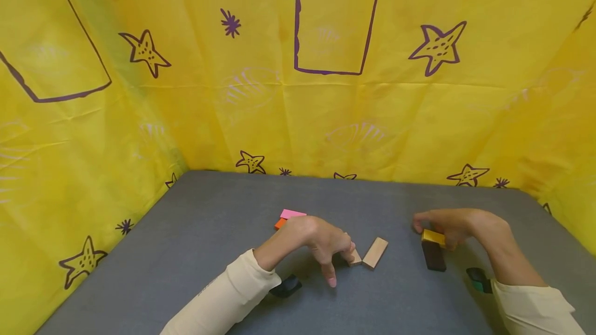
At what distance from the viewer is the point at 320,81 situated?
1.556 ft

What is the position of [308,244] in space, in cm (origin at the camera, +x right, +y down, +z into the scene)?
(1.1, 13.1, 32.7)

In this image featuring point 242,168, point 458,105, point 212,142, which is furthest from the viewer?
point 242,168

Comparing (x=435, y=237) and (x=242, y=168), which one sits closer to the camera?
(x=435, y=237)

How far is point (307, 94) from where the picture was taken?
50.0cm

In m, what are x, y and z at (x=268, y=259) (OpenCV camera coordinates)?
(-0.049, 0.152, 0.319)

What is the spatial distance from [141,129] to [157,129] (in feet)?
0.17

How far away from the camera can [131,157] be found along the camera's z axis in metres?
0.51

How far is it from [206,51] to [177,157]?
39.2 cm

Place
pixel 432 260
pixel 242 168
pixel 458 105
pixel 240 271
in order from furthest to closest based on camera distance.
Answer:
1. pixel 242 168
2. pixel 458 105
3. pixel 432 260
4. pixel 240 271

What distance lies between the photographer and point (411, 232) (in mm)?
495

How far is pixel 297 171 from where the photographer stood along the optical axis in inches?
26.71

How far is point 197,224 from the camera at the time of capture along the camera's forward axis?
0.53 m

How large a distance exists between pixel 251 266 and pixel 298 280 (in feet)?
0.30

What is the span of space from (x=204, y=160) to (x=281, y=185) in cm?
27.1

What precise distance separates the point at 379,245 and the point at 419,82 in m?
0.40

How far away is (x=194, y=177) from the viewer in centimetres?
69.6

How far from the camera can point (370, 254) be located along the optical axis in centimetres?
44.3

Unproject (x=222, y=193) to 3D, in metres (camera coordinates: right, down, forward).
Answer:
(-0.223, 0.086, 0.613)

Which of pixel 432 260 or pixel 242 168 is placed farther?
pixel 242 168

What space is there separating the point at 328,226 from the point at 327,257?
53mm

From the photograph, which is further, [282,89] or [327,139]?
[327,139]

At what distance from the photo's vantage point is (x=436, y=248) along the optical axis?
452 mm
